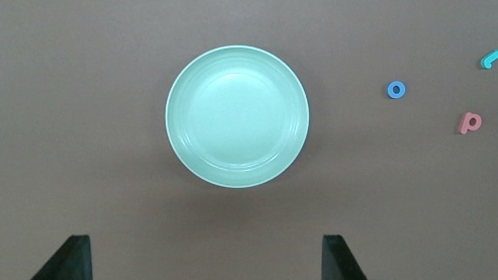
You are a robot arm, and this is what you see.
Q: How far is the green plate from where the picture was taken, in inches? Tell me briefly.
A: The camera is 22.0 in from the green plate.
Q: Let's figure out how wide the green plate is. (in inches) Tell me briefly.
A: Something like 7.8 in.
